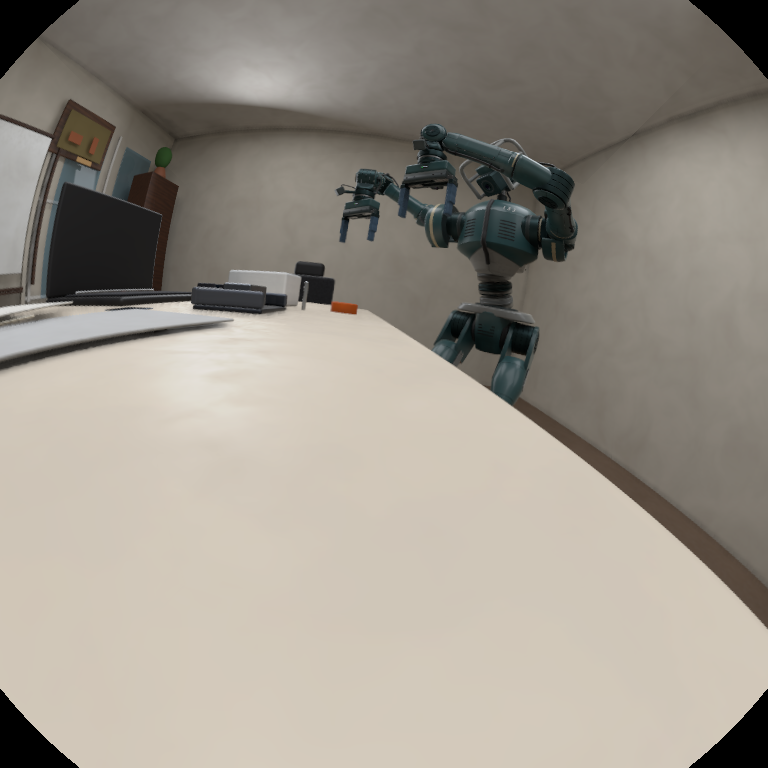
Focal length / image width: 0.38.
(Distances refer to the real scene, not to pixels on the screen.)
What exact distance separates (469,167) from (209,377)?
4134 mm

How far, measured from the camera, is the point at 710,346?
40.92 inches

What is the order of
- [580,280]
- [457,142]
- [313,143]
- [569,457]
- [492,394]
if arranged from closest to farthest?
[569,457]
[492,394]
[457,142]
[580,280]
[313,143]

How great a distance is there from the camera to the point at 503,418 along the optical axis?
119 mm

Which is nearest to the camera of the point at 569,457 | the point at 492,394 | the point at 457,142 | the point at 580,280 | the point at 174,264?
the point at 569,457

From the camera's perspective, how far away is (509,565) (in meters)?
0.04

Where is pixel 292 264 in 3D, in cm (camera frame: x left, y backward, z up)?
(106.2, -312.7, 138.7)

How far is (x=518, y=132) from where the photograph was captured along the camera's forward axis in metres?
2.08

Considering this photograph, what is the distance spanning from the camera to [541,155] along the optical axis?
93.12 inches

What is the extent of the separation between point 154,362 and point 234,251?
3690mm

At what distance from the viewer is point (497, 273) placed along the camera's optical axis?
0.90 meters

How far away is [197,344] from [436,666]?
0.662 feet

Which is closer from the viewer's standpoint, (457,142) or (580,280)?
(457,142)

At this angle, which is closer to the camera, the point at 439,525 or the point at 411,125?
the point at 439,525

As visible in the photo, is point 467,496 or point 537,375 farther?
point 537,375

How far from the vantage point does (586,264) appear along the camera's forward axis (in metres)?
2.31

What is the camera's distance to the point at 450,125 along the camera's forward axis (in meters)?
2.30

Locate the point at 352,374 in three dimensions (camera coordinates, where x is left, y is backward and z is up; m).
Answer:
(0.016, -0.152, 0.005)

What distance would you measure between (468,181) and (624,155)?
2494 millimetres

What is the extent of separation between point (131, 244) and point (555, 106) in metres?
3.20

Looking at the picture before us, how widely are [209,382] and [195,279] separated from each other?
3.93 meters

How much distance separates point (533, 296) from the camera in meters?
3.29

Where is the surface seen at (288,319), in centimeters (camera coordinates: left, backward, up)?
(14.0, -41.2, 9.5)
